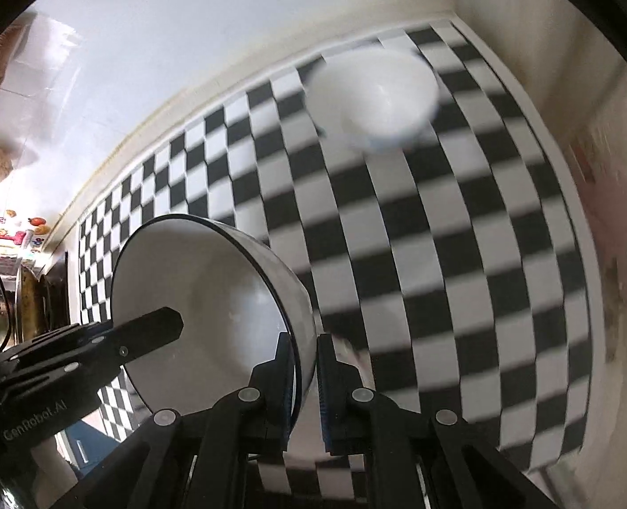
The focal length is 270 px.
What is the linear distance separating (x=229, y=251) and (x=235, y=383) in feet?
0.282

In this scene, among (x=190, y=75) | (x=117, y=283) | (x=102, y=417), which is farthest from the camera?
(x=102, y=417)

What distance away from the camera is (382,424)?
6.2 cm

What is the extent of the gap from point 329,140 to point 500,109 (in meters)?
0.175

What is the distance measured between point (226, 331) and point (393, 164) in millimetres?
188

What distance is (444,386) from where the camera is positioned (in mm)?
182

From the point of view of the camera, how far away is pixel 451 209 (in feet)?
0.651

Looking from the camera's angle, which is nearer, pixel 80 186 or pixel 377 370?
pixel 377 370

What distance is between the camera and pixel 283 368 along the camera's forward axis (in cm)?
9.3

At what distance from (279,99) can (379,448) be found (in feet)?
1.048

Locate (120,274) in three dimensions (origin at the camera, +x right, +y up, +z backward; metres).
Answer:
(-0.113, -0.010, -0.131)

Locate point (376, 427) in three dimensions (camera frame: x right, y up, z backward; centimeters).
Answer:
(1.7, -4.6, -6.1)

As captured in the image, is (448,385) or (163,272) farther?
(448,385)

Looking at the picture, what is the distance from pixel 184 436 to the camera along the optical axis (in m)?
0.059

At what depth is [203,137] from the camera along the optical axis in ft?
1.023

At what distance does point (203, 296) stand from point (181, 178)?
0.739 feet

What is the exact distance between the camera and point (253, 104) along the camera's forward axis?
0.942 ft

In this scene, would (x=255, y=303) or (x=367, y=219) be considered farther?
(x=367, y=219)

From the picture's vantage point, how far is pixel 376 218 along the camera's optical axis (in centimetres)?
22.1

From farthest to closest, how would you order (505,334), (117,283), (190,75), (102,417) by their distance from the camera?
(102,417) → (190,75) → (505,334) → (117,283)

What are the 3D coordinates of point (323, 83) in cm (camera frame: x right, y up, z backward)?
(1.0, 15.4, -20.9)

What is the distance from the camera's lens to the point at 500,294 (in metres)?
0.176

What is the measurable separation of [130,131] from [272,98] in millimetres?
242
